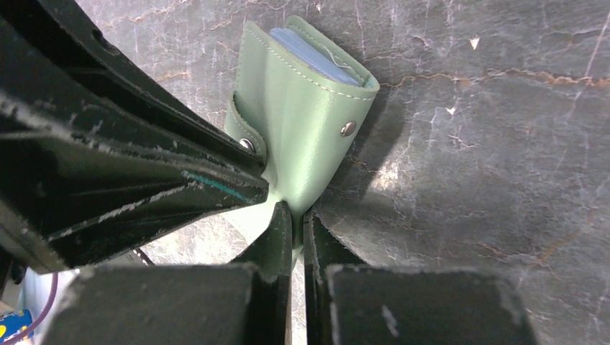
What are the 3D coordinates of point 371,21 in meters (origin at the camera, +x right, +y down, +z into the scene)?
(0.028, -0.064, 0.130)

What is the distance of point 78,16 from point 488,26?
0.132 meters

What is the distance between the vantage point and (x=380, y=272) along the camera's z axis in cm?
3.4

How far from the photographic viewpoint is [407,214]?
129mm

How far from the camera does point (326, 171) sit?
12.2 cm

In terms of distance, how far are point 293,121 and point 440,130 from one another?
0.056m

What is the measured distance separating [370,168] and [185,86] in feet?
0.498

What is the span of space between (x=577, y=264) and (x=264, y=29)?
167mm

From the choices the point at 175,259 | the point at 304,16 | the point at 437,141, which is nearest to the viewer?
the point at 437,141

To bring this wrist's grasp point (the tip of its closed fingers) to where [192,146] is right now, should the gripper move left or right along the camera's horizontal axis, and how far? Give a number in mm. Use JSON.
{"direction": "left", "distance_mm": 38}

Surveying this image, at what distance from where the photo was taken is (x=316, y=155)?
11.7cm

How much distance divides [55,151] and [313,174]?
3.20 inches

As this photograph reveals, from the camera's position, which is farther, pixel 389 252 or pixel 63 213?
pixel 389 252

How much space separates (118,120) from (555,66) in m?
0.132

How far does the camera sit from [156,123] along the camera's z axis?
112 mm

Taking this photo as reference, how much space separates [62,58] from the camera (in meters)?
0.089

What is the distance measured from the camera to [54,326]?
3.1 cm

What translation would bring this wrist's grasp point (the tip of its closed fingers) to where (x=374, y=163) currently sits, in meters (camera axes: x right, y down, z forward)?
(0.033, -0.021, -0.014)

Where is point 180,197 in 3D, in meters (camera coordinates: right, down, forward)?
(-0.047, 0.009, 0.117)

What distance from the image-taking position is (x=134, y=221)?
12.0 cm

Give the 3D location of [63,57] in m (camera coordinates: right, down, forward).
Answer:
(-0.070, -0.034, 0.089)

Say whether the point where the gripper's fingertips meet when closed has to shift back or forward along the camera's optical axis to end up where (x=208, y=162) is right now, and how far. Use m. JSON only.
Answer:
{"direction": "back", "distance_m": 0.037}

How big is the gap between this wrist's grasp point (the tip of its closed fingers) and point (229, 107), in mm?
63

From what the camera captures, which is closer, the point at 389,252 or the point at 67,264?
the point at 67,264

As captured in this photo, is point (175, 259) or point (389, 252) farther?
point (175, 259)

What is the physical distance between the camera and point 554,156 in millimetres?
97

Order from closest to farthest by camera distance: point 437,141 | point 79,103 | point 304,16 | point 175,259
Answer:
1. point 79,103
2. point 437,141
3. point 304,16
4. point 175,259
